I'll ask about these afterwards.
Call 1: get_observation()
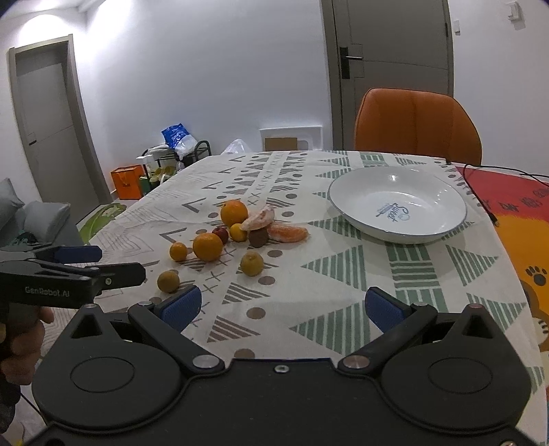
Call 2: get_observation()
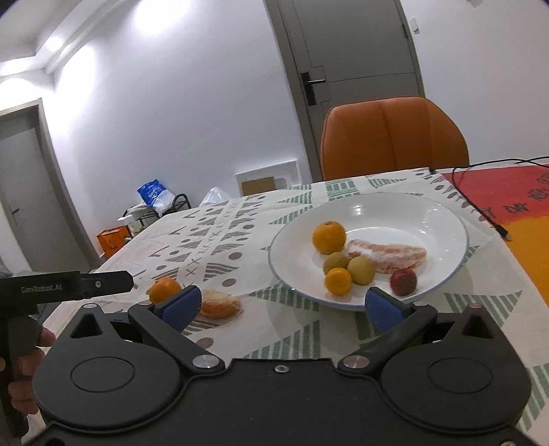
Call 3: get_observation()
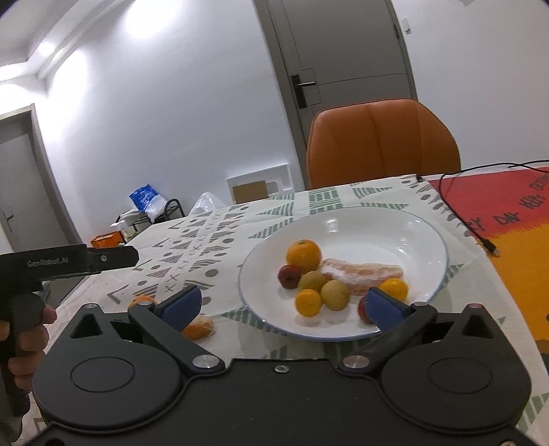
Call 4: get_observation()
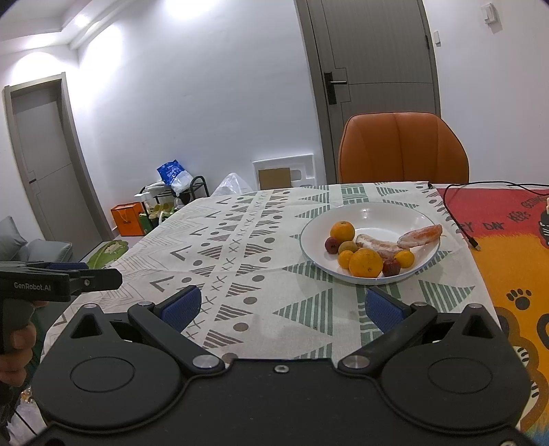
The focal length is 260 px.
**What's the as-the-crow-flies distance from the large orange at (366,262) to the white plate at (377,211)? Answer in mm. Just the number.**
153

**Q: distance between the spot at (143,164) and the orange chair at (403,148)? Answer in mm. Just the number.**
2224

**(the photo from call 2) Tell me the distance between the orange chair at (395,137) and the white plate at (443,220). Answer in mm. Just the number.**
576

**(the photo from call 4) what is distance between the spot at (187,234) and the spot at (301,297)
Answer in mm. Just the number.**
337

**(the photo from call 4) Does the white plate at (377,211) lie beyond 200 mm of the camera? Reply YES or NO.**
YES

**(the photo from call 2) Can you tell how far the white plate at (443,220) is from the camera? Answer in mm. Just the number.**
242

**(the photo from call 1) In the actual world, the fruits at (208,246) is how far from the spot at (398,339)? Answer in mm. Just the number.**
273

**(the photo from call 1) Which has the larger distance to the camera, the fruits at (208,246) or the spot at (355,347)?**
fruits at (208,246)

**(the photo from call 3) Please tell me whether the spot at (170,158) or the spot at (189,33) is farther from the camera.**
spot at (170,158)

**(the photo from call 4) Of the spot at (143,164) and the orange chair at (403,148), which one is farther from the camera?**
spot at (143,164)

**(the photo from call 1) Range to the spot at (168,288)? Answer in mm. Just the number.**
270

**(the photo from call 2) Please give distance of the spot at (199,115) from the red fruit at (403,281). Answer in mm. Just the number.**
1835

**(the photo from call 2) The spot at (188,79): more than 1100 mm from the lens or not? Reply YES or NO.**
YES

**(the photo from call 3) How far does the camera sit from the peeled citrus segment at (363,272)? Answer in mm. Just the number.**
229

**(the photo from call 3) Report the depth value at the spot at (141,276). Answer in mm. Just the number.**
377

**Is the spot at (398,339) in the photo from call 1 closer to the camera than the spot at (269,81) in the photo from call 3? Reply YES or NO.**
YES

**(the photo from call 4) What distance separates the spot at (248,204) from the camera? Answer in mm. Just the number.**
636

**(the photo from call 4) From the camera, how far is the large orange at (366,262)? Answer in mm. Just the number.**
300

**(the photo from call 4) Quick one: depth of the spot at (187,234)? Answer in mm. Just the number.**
549

